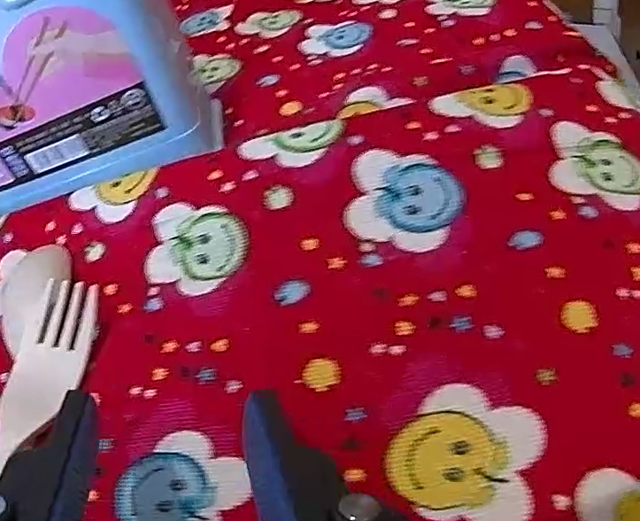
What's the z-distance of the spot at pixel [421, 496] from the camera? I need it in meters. 0.120
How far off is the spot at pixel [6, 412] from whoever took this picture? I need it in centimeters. 14.8
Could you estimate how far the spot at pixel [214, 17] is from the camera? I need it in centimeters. 32.7
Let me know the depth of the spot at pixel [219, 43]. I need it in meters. 0.302
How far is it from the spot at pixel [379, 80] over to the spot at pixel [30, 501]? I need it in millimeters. 216
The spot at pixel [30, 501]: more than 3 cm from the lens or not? Yes
